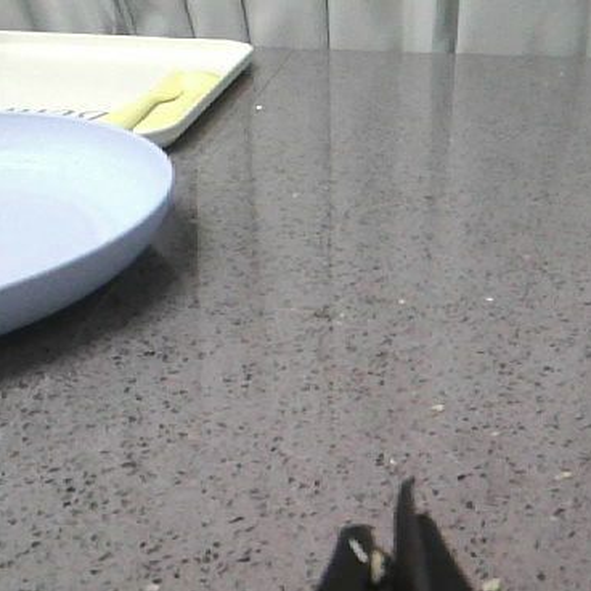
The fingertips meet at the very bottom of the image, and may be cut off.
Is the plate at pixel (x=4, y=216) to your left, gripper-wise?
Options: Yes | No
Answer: Yes
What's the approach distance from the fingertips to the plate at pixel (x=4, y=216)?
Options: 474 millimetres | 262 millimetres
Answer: 262 millimetres
